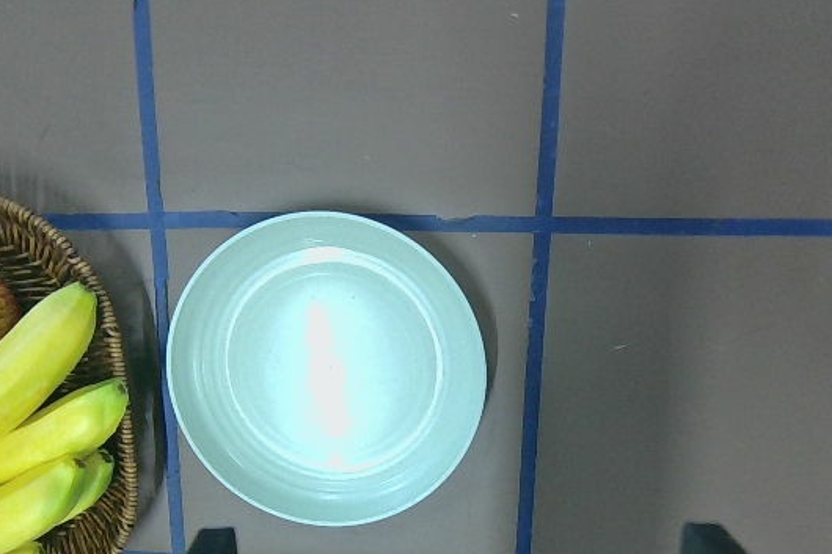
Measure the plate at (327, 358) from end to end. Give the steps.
True size ~ 19.7 cm
Opposite edges: (167, 368), (485, 368)
Size in pixels = 485 - 167 = 318 px
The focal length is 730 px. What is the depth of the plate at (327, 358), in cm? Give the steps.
Distance = focal length * true size / size in pixels = 730 * 19.7 / 318 = 45.2 cm
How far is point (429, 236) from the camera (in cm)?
44.6
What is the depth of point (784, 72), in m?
0.406
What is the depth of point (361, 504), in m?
0.473
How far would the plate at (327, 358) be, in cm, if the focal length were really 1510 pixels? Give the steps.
Distance = focal length * true size / size in pixels = 1510 * 19.7 / 318 = 93.5 cm
